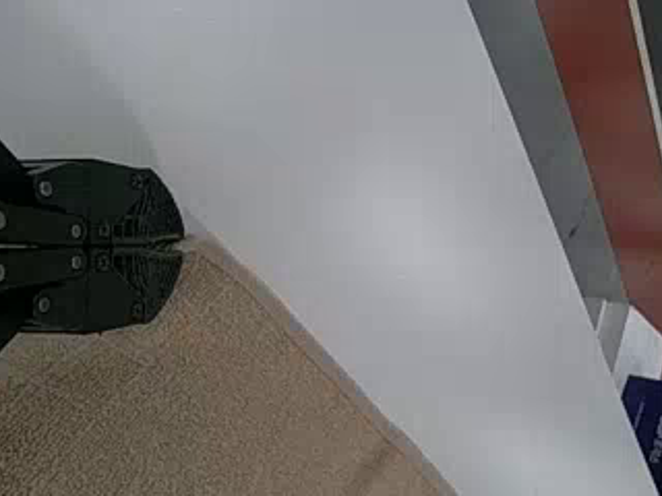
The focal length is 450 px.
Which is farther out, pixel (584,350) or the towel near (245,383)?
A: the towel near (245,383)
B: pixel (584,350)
B
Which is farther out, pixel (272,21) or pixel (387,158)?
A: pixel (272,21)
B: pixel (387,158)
B
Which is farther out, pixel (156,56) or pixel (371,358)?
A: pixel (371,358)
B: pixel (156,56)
A
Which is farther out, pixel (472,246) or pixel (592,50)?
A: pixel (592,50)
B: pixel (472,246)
A
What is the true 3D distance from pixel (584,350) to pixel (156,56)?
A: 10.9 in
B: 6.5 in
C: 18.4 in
C
